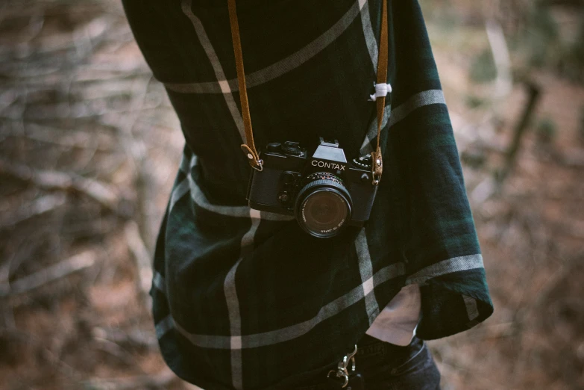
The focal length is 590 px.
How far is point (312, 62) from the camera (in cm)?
62.2
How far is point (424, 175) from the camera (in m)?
0.64
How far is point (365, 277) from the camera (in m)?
0.67
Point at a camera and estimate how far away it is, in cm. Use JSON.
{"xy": [313, 187], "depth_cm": 63.9}
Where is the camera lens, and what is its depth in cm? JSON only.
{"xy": [323, 205], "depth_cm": 62.8}
